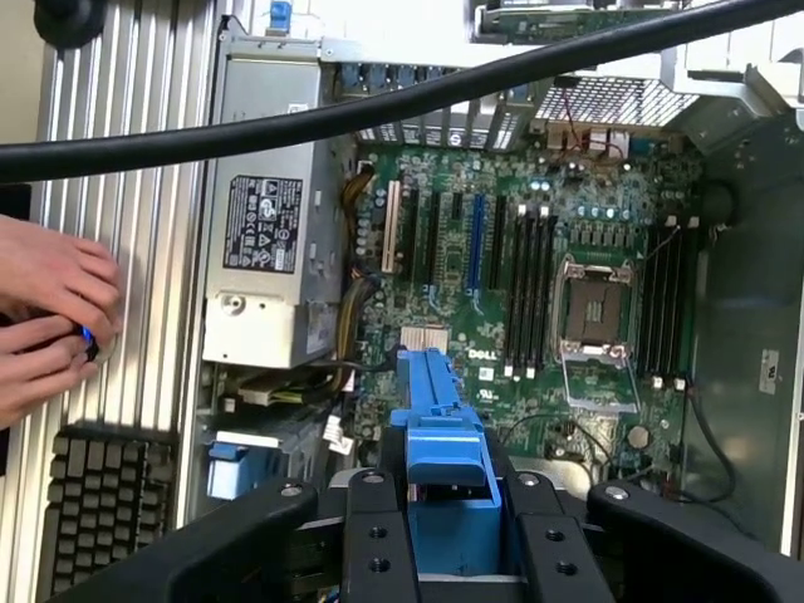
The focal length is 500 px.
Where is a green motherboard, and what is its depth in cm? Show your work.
Location: (528, 289)
Edge pixels: (517, 453), (532, 148)
Span in the image = sqrt((532 - 517)^2 + (453 - 148)^2) = 305 px
Actual span ≈ 29.3 cm
Distance = focal length * actual span / span in the image = 500 * 29.3 / 305 = 48.0 cm
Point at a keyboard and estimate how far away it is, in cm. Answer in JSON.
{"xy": [101, 503], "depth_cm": 48.8}
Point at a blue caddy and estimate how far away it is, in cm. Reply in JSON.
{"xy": [434, 421], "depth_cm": 12.8}
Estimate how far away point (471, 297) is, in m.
0.47
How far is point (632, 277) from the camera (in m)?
0.46
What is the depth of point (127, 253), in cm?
52.0
